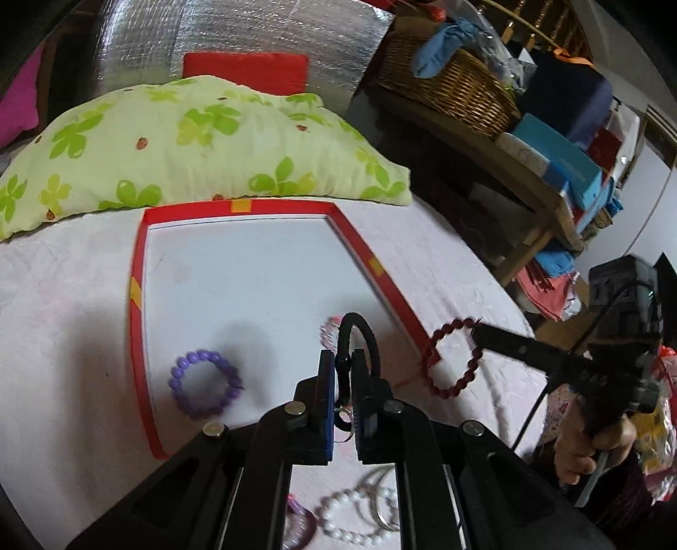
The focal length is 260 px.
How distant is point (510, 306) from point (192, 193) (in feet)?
2.042

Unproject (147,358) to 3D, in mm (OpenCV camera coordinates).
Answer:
(-154, 54, 163)

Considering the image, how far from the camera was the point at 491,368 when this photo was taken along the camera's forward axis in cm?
31.0

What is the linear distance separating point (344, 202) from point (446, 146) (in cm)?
74.8

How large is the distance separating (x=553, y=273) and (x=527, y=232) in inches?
25.72

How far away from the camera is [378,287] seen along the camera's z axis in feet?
1.026

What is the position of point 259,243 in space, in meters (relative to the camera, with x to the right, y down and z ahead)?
(-0.093, -0.056, 0.293)

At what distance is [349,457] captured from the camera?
7.01 inches

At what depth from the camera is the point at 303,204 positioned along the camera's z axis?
34.8cm

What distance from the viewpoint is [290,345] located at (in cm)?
22.5

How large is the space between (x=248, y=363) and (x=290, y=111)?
52.5 cm

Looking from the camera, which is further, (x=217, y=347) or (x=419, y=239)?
(x=419, y=239)

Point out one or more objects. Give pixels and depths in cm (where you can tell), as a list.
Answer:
- white pearl bracelet (351, 523)
- silver bangle (383, 506)
- dark red bead bracelet (455, 360)
- purple bead bracelet (205, 383)
- green-leaf pillow (190, 148): 27.4 cm
- wicker basket (448, 85): 48.3 cm

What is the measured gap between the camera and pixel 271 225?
32.2 cm

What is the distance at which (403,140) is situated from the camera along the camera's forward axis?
3.290 feet

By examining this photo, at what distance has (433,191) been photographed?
95.1 centimetres

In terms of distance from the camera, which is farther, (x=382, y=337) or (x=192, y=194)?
(x=192, y=194)

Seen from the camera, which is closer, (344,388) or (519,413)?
(344,388)
